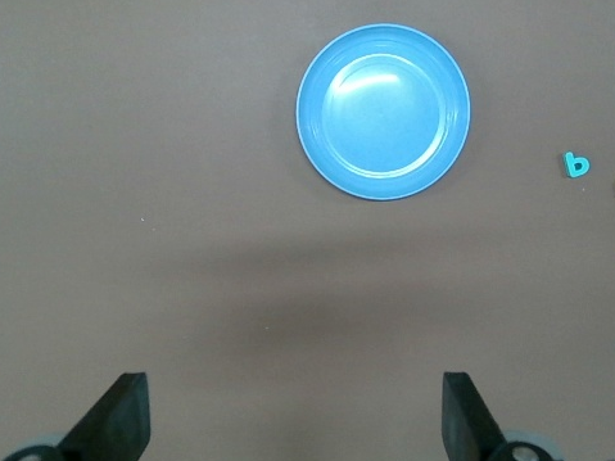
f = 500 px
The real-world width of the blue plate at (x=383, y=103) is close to 19.6 cm.
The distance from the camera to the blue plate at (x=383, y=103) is 57.6 cm.
